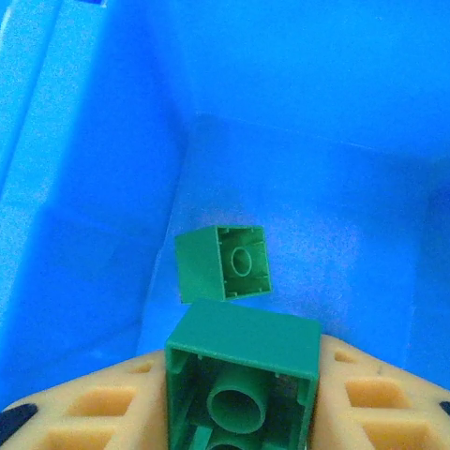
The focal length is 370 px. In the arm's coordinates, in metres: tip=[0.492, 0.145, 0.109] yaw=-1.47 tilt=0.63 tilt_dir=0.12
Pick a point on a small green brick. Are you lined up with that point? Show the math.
Small green brick: pixel (222, 262)
Spot straight below the gripper: (237, 364)
Error right in the picture ≈ -0.007 m
Error up in the picture ≈ 0.031 m
Picture right, in the arm's axes = (cos(yaw), sin(yaw)) = (cos(-1.47), sin(-1.47)) = (0.101, -0.995)
Picture up, in the arm's axes = (-sin(yaw), cos(yaw)) = (0.995, 0.101)
Move = error right · picture right + error up · picture up = -0.007 · (0.101, -0.995) + 0.031 · (0.995, 0.101) = (0.030, 0.010) m
Goal = tip + move = (0.492, 0.145) + (0.030, 0.010) = (0.522, 0.155) m
Length of the move = √(0.030² + 0.010²) = 0.032 m
Lined up (within 0.02 m)? 0.032 ≥ 0.02, so no
